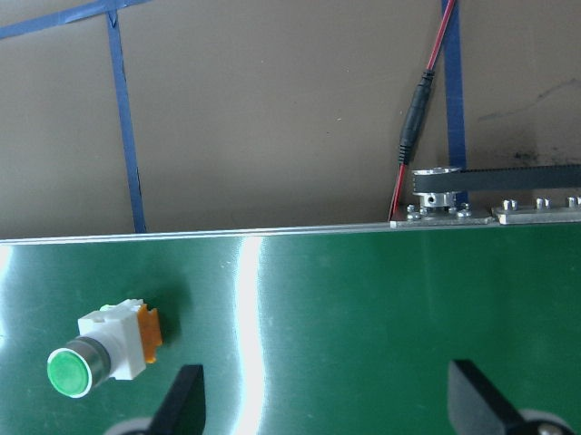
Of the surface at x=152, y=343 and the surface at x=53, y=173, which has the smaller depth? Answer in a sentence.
The surface at x=152, y=343 is closer to the camera.

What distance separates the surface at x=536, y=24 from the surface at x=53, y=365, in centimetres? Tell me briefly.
Roughly 33.9 cm in a straight line.

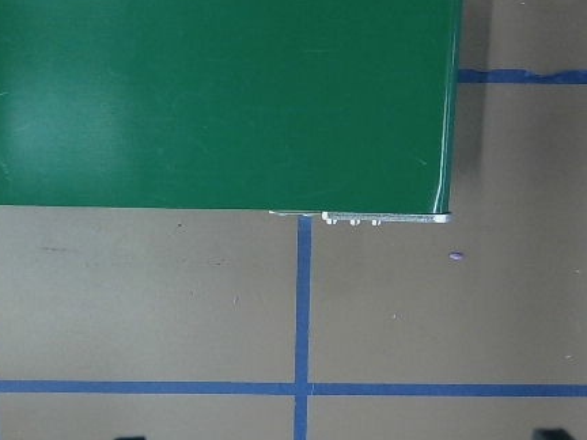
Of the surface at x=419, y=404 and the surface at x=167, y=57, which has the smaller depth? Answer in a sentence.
The surface at x=167, y=57 is closer to the camera.

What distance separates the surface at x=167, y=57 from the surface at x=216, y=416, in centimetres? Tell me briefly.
Roughly 28.2 cm in a straight line.

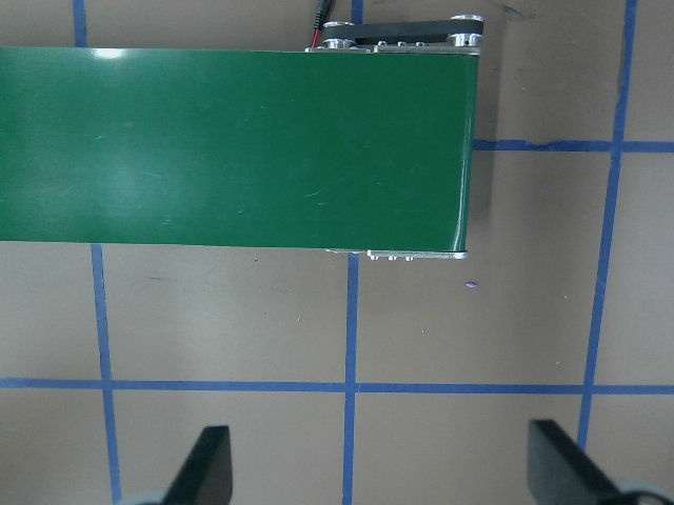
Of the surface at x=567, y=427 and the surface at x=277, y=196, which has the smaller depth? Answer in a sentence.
The surface at x=277, y=196 is closer to the camera.

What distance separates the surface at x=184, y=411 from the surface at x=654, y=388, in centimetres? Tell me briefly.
Roughly 47.8 cm in a straight line.

